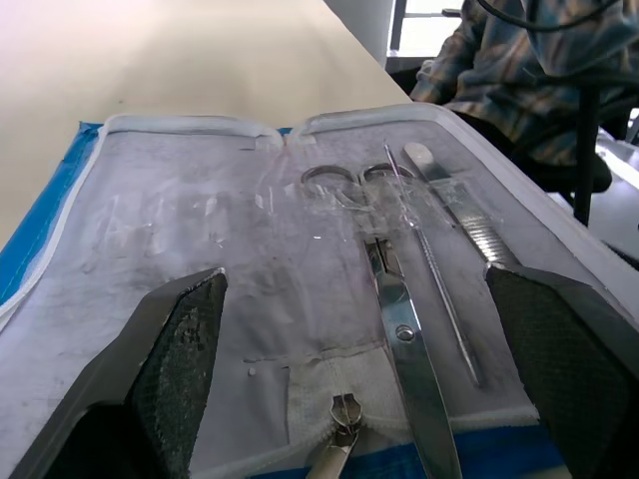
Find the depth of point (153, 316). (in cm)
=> It's 7.1 cm away.
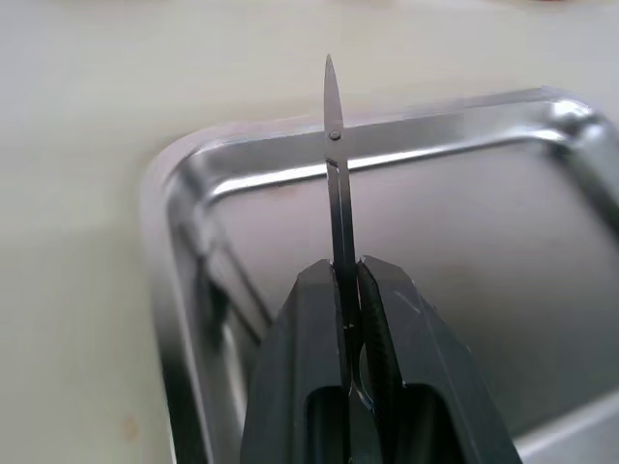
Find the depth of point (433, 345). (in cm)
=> It's 6.4 cm away.
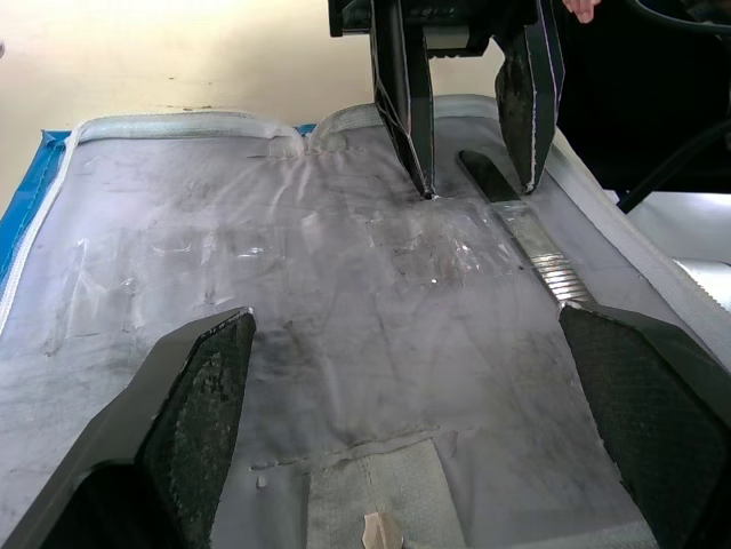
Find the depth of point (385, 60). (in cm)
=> It's 13.4 cm away.
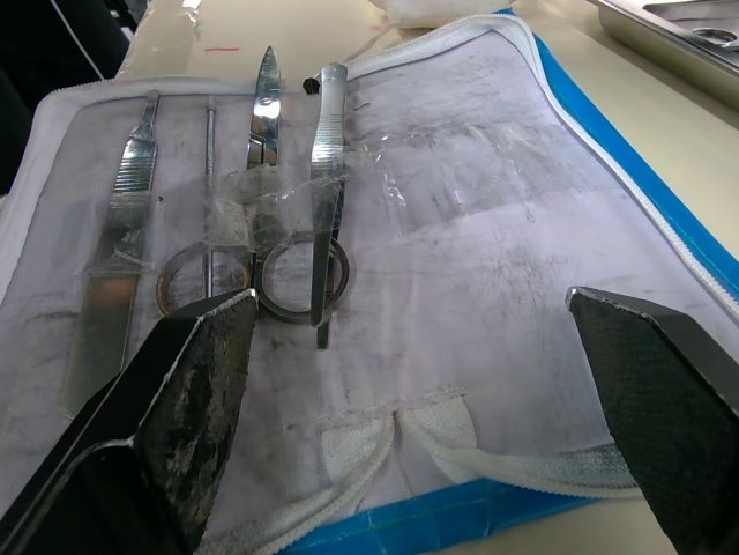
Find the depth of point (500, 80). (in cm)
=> It's 15.6 cm away.
